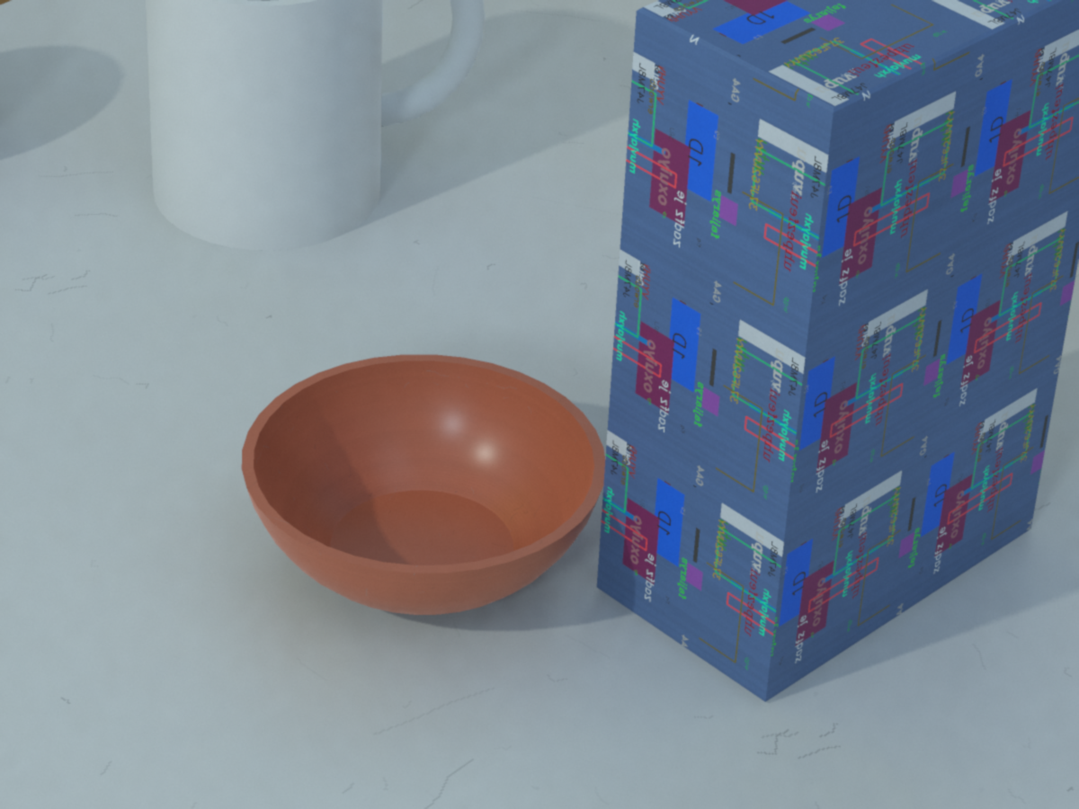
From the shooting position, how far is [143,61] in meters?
0.967

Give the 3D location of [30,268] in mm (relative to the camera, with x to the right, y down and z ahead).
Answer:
(-149, -40, 866)

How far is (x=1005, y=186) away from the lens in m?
0.693

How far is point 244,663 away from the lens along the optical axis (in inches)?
28.67

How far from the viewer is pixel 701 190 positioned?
667mm

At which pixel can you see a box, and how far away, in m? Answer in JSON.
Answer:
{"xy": [833, 313], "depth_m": 0.664}

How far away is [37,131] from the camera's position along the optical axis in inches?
36.56

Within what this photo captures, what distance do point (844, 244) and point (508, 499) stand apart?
154 millimetres

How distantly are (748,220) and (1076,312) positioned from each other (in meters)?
0.239

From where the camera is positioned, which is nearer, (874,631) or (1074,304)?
(874,631)

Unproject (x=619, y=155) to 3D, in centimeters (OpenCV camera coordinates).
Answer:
(2.5, -7.8, 93.2)

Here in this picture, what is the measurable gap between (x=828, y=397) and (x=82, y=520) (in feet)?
0.686

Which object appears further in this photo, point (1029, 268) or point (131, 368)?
point (131, 368)

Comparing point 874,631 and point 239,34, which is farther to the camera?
point 239,34

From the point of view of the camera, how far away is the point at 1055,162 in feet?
2.309

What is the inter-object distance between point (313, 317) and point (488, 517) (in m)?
0.108

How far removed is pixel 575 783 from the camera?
2.292 ft

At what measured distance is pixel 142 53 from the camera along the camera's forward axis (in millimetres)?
972
